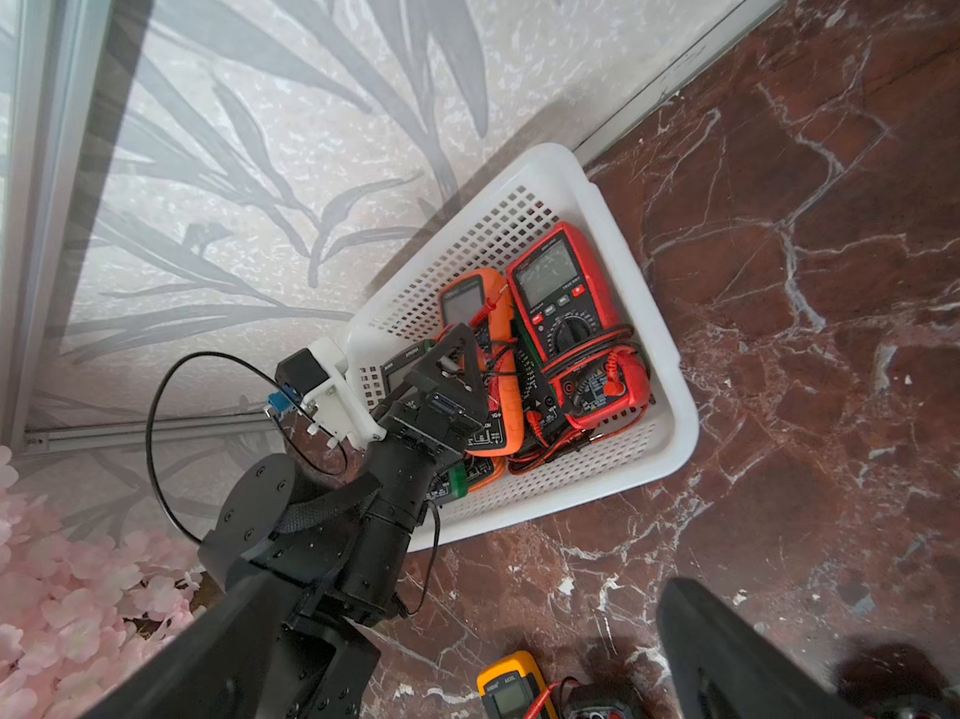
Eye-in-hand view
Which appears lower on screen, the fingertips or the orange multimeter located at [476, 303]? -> the fingertips
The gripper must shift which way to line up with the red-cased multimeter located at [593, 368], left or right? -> right
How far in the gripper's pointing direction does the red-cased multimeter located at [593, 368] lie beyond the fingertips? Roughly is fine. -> 25 cm
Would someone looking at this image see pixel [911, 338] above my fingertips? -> yes
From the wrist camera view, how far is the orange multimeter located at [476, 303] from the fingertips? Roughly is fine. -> 33 cm
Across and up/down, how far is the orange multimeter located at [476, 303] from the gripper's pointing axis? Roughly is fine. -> right 1 cm, down 5 cm
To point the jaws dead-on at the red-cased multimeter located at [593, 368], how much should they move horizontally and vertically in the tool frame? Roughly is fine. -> right 11 cm, down 7 cm
